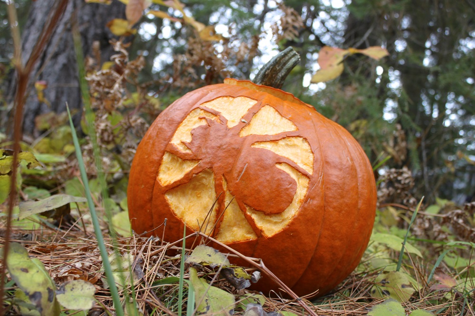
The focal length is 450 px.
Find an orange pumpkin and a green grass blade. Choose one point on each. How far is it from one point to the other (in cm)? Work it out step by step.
Orange pumpkin: pixel (257, 181), depth ~ 50.4 cm
Green grass blade: pixel (96, 221), depth ~ 35.7 cm
Difference in the image plane ~ 13.5 cm
Depth difference = 50.4 - 35.7 = 14.7 cm
Straight-line distance = sqrt(difference in the image plane**2 + depth difference**2) = sqrt(13.5**2 + 14.7**2) = 20.0 cm
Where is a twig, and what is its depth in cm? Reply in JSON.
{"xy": [264, 271], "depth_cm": 45.7}
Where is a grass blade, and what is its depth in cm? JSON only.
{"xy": [407, 234], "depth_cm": 56.7}
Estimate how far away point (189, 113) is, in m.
0.569
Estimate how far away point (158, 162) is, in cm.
55.2
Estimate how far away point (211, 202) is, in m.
0.522
